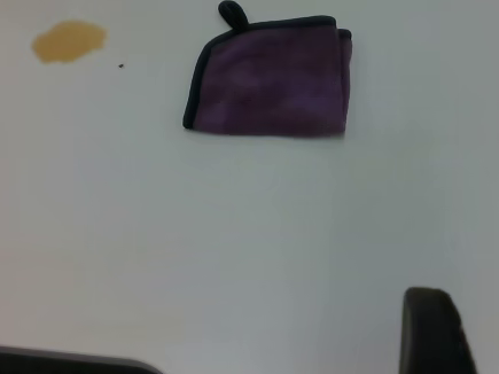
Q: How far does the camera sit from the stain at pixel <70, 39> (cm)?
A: 61.1
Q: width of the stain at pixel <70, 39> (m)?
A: 0.057
